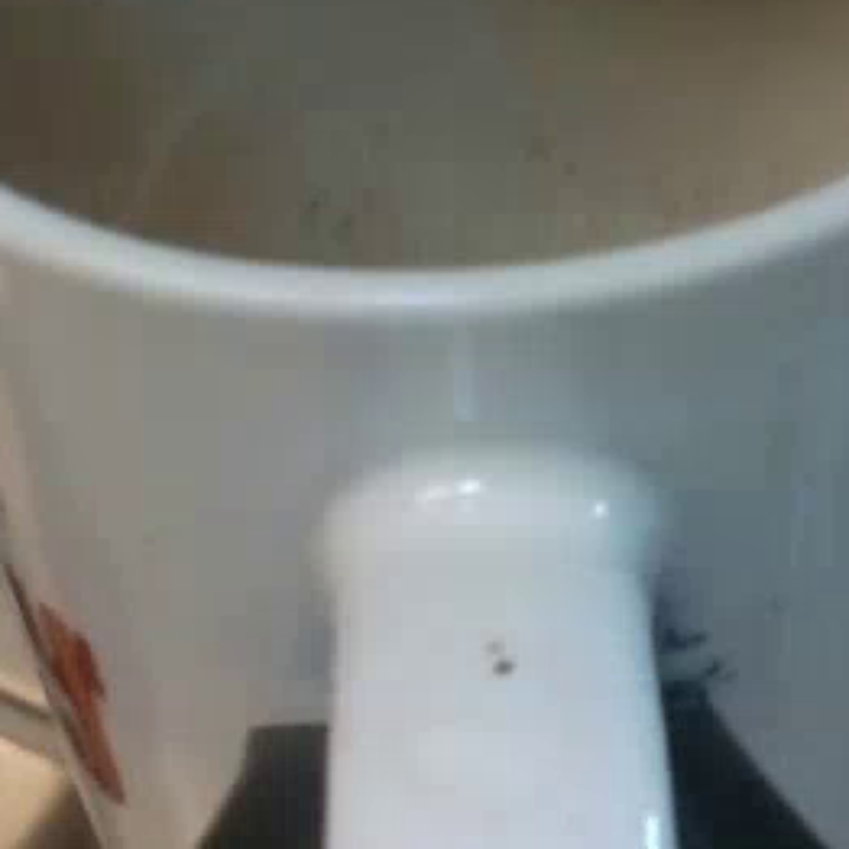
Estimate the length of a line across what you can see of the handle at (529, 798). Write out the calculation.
Real size ≈ 1.6 cm
Edge pixels: (325, 798), (672, 798)
Apparent size = 672 − 325 = 347 px
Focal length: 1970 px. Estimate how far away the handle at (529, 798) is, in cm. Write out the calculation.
Depth = focal length × real size ÷ apparent size = 1970 × 1.6 ÷ 347 = 9.1 cm
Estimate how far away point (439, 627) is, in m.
0.10
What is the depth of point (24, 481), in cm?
12.1
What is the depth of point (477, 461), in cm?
10.5
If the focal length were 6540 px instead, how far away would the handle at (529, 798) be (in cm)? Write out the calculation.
Depth = focal length × real size ÷ apparent size = 6540 × 1.6 ÷ 347 = 30.2 cm
